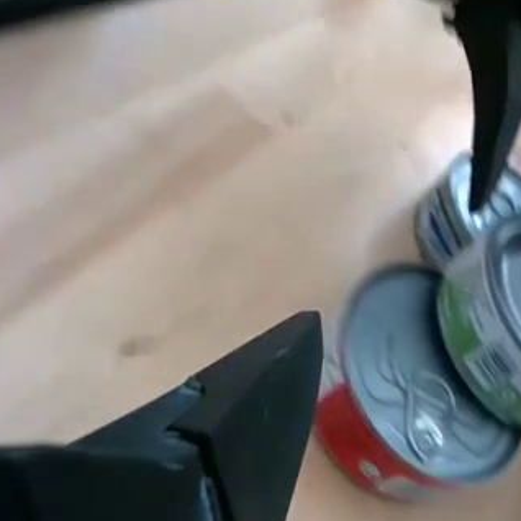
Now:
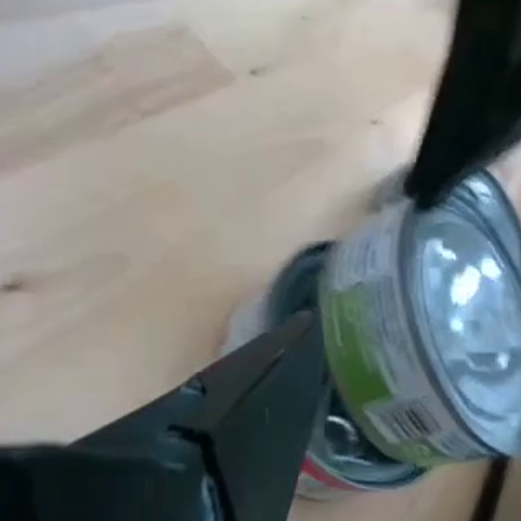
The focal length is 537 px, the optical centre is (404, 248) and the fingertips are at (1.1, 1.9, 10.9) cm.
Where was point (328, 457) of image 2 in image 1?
[420, 459]
